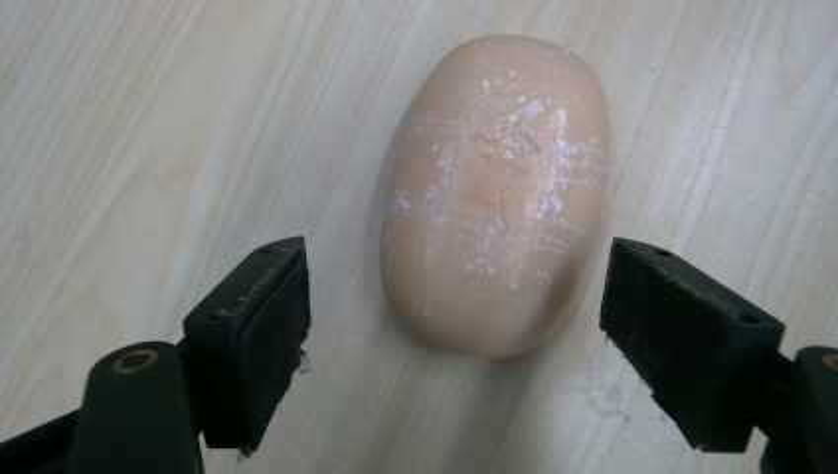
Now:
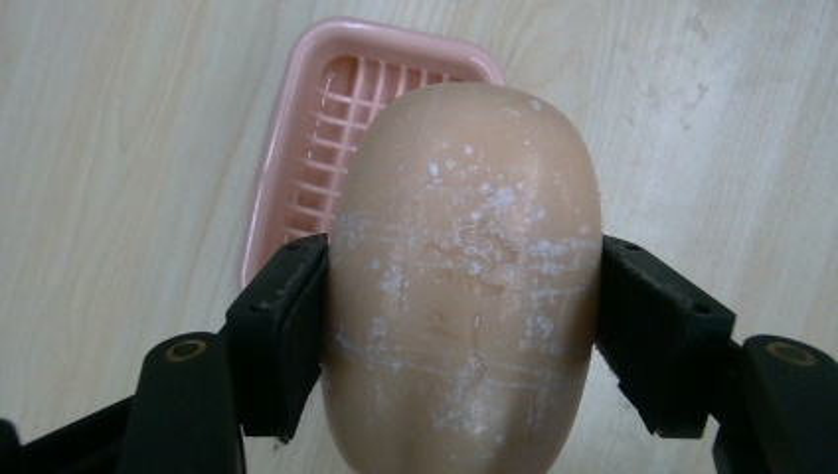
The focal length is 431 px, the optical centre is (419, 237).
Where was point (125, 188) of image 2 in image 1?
out of view
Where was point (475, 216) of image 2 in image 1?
moved
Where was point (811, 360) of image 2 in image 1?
on the gripper
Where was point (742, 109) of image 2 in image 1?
out of view
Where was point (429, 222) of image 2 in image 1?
moved
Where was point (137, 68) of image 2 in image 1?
out of view
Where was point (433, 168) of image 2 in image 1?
moved
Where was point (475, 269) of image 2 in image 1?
moved
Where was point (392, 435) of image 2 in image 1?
moved
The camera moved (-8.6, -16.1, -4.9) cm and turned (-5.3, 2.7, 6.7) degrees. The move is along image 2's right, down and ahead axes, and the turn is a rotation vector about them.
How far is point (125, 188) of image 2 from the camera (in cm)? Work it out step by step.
Match in image 1: out of view, so can't triangulate
Estimated depth: about 20.0 cm
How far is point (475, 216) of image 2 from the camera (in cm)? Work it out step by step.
Match in image 1: it moved, so can't triangulate
Estimated depth: about 7.4 cm
